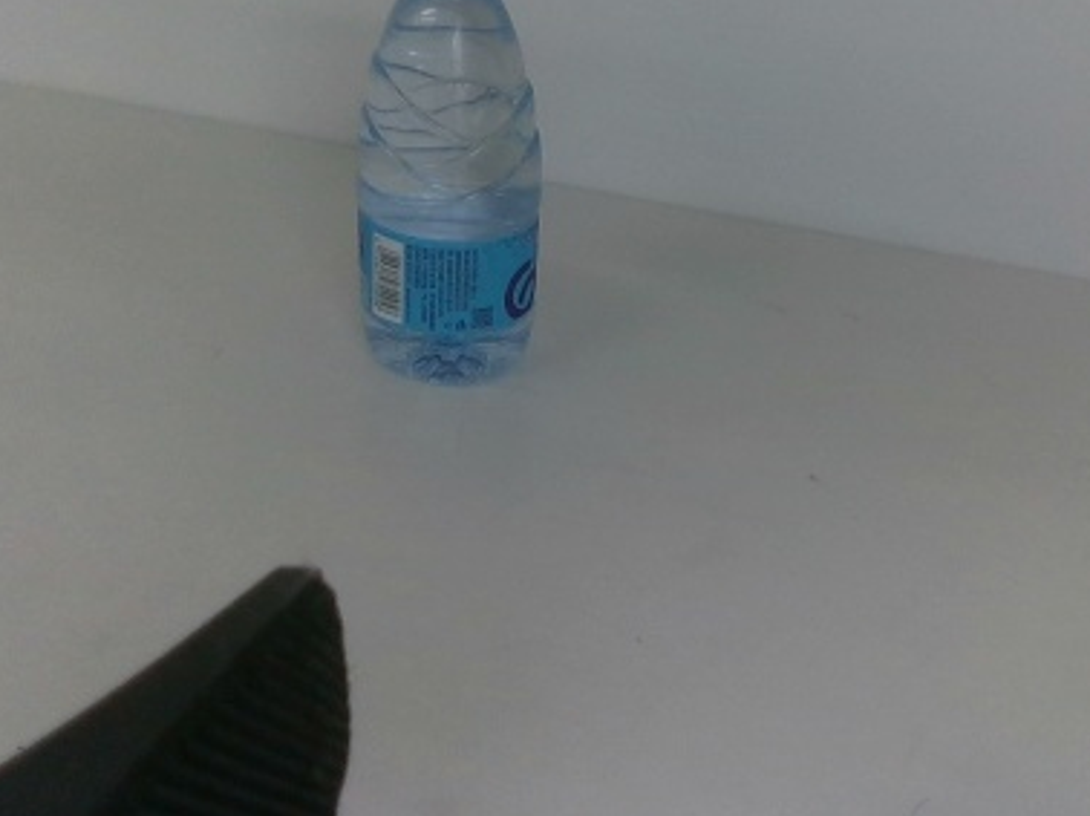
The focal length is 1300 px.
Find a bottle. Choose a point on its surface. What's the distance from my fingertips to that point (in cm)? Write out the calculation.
Where the fingertips would meet: at (747, 653), depth ≈ 11.9 cm
Bottle: at (451, 151), depth ≈ 43.9 cm
Forward = object depth - fingertip depth = 43.9 - 11.9 = 32.0 cm
Right of the fingertips ≈ -8.2 cm
Down from the fingertips ≈ -8.3 cm
Straight-line distance = √(forward² + right² + down²) = √(32.0² + (-8.2)² + (-8.3)²) = 34.1 cm
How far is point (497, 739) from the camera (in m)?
0.336
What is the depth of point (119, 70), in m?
0.699
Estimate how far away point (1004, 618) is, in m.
0.403
